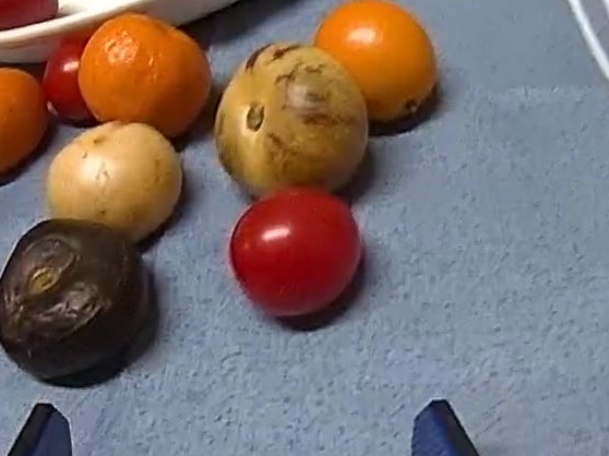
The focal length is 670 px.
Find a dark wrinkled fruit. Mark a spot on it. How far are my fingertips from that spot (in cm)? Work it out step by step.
Where the fingertips would meet: at (251, 430), depth ≈ 12.9 cm
Dark wrinkled fruit: at (70, 298), depth ≈ 16.2 cm
Forward = object depth − fingertip depth = 16.2 − 12.9 = 3.3 cm
Right of the fingertips ≈ -4.4 cm
Down from the fingertips ≈ -2.3 cm
Distance = √(forward² + right² + down²) = √(3.3² + (-4.4)² + (-2.3)²) = 6.0 cm
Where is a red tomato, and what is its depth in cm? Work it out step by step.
Position in the image: (296, 251)
Opposite edges: (235, 278), (359, 230)
Apparent size = √((359 − 235)² + (278 − 230)²) = 133 px
Real size ≈ 3.1 cm
Depth = focal length × real size ÷ apparent size = 670 × 3.1 ÷ 133 = 15.6 cm
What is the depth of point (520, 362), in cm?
13.8
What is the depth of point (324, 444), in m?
0.14
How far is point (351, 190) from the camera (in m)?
0.19
